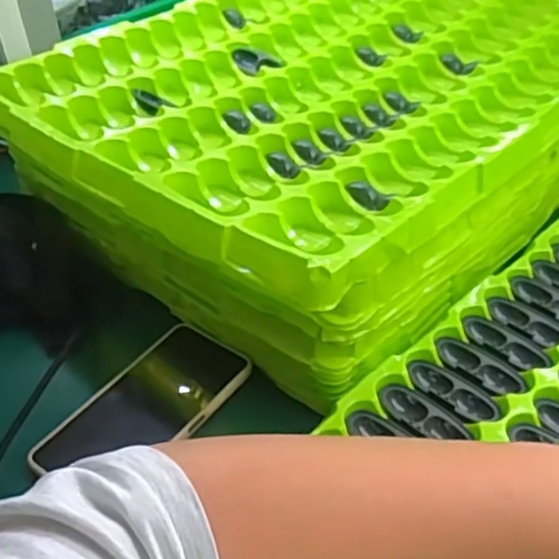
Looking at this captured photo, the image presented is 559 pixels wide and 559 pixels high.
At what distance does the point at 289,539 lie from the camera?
25.4cm

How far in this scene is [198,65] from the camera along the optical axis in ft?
2.045

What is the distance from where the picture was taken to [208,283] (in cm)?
48.1

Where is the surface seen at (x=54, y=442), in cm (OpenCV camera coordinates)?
(-15.9, 11.4, 44.3)

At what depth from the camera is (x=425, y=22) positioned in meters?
0.715

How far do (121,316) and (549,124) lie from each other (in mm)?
374

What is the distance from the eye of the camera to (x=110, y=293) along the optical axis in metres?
0.568

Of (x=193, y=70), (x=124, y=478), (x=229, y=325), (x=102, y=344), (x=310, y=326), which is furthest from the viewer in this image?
(x=193, y=70)

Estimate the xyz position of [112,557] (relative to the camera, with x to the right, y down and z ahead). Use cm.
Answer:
(-5.9, 9.8, 21.8)

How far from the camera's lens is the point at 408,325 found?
1.587 ft

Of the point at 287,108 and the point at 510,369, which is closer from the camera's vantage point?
the point at 510,369

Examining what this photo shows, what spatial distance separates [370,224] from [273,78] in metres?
0.259

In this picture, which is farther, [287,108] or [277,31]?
[277,31]

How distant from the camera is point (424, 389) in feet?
1.416

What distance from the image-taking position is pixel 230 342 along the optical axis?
1.646 feet

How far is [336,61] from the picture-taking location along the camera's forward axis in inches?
25.47

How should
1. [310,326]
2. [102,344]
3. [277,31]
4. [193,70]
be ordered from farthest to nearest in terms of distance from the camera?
[277,31], [193,70], [102,344], [310,326]

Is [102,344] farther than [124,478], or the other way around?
[102,344]

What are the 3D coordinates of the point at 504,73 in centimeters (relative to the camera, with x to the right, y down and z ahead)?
(19.3, -17.6, 60.6)

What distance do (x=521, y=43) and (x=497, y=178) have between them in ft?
0.750

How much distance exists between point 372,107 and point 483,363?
0.816 feet

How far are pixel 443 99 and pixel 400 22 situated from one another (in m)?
0.175

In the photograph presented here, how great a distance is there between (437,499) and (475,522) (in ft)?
0.058
